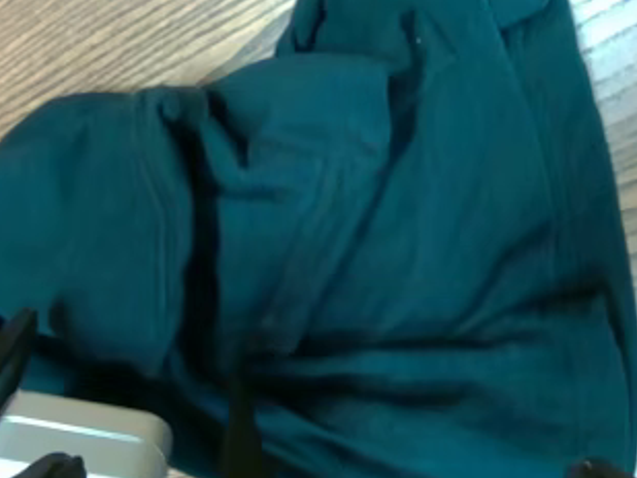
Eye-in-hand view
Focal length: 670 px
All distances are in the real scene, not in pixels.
How much is the distance from the spot at pixel 99,143 to the spot at pixel 240,221?

approx 0.074 m

Work out how far the spot at pixel 240,221 is from the camera's viewpoint.

I'd estimate 0.302 m.

Along the viewing direction, how far away is the spot at pixel 524,386?

Around 0.283 m.

Does the spot at pixel 347,277 fall at a range of less than 0.45 m from the camera? Write 1 for yes and 0 for no.

1

Is the spot at pixel 481,31 less than 0.6 m away from where the picture was taken? Write 1 for yes and 0 for no.

1

So how far away from us is the spot at pixel 99,143 in this picture?

Depth: 0.307 m.

For this image, determine the depth of the spot at pixel 200,79.

It's about 0.311 m away.

